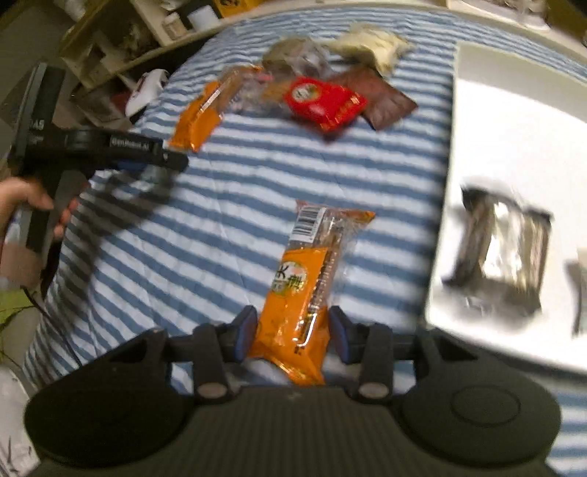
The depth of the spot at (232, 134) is 26.9 cm.
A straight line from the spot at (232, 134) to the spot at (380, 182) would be 16.4 cm long.
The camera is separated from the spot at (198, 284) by 21.7 cm.
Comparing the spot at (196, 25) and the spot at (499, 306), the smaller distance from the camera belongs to the spot at (499, 306).
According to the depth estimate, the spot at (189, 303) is 21.3 cm from the camera.
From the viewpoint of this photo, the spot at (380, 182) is 20.6 cm away.
